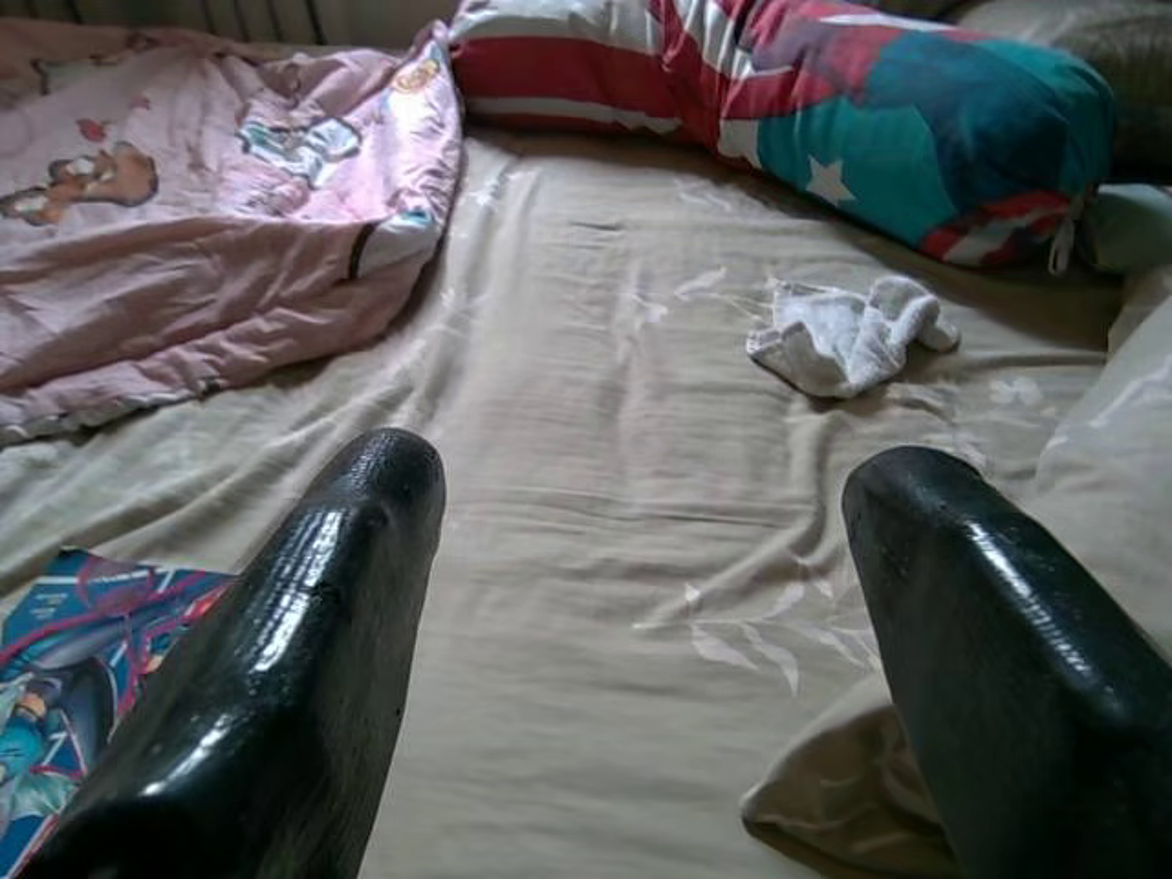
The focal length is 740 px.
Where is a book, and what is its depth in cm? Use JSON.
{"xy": [75, 660], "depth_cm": 42.3}
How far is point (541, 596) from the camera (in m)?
0.47
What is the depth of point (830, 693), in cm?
41.9
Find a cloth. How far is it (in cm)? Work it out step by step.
Location: (845, 334)
Endpoints: (745, 345), (957, 330)
Apparent size = √((957 − 745)² + (345 − 330)²) = 213 px
Actual size ≈ 19.7 cm
Distance from the camera = focal length × actual size / apparent size = 740 × 19.7 / 213 = 68.4 cm
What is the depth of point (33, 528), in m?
0.51
